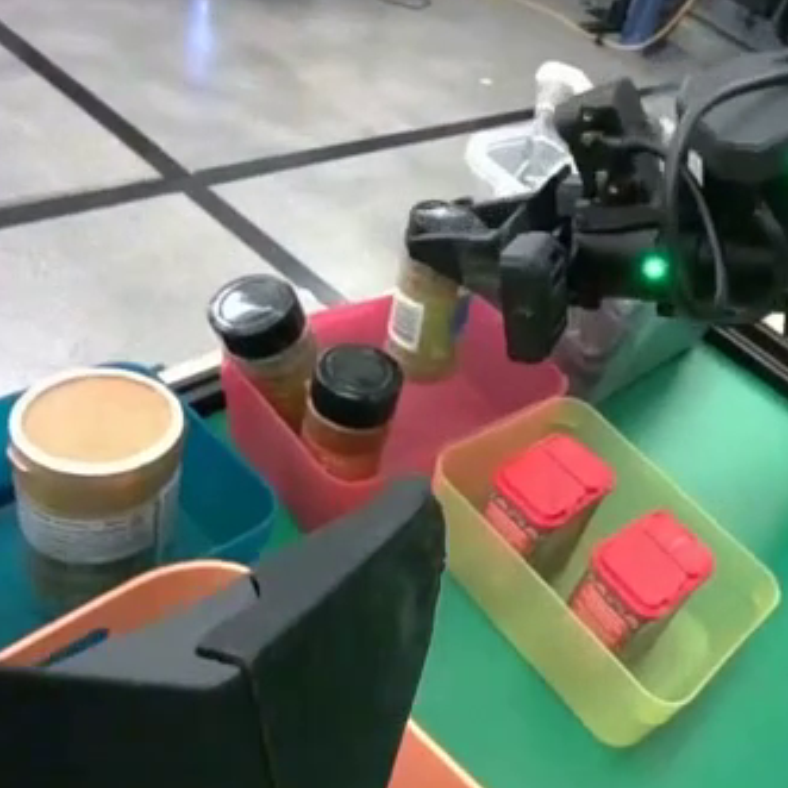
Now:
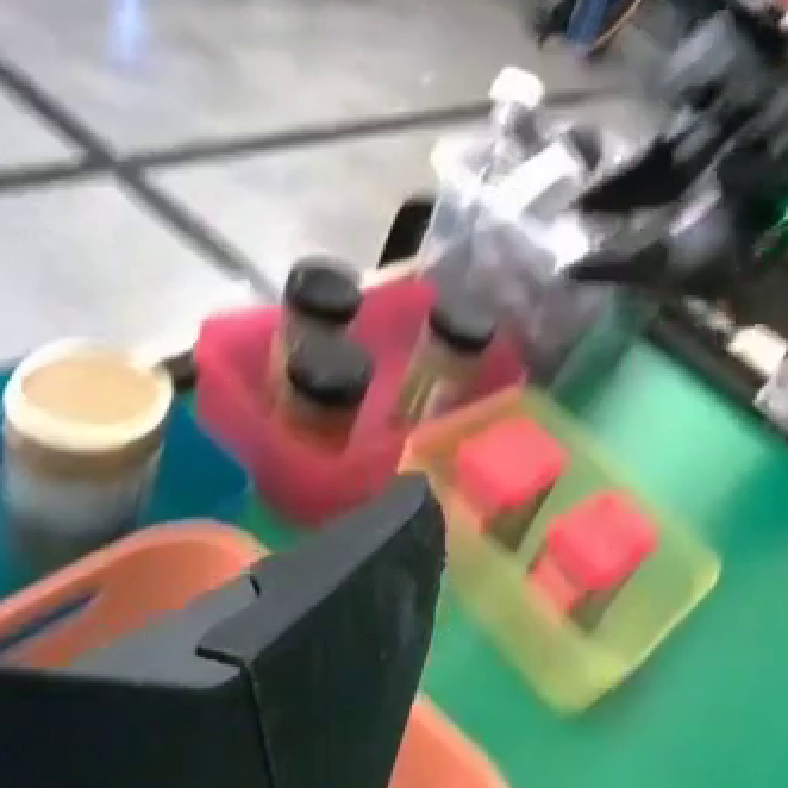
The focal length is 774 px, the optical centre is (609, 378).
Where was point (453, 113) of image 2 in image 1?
[514, 115]
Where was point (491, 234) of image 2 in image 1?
hidden
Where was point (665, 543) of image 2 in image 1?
[721, 564]
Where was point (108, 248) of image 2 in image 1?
[179, 262]
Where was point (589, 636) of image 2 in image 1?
[637, 667]
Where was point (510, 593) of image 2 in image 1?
[553, 622]
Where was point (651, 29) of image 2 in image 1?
[710, 22]
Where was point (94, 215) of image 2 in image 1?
[163, 234]
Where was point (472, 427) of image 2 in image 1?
[509, 442]
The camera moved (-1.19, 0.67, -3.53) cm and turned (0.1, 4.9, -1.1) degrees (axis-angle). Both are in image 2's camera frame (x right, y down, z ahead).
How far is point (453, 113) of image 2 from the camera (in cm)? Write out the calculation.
In image 1: (514, 115)
Lens distortion: small
Corrected for the turn = (514, 115) rotated by (-0.1, -4.9, 1.1) degrees = (451, 110)
Parallax in y = 110 − 113 = -3 px, too small to triangulate
Estimated depth ≈ 310.5 cm
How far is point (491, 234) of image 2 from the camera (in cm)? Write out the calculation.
In image 1: hidden, so can't triangulate
Estimated depth ≈ 57.5 cm
